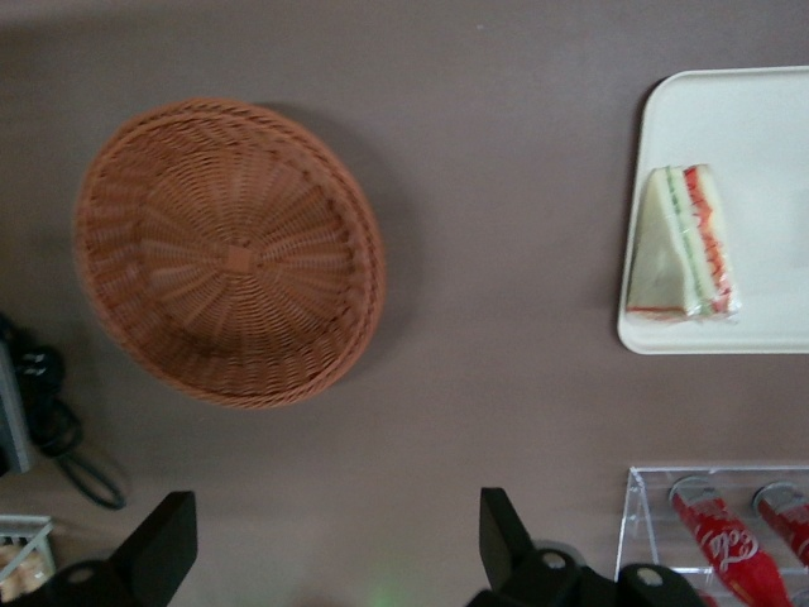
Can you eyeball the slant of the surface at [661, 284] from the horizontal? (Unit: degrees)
Around 85°
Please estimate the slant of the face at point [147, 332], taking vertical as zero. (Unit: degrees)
Around 32°
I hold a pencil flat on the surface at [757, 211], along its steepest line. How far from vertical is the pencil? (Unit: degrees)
Around 89°
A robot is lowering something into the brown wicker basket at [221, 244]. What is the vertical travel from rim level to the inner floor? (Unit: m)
Around 0.044 m
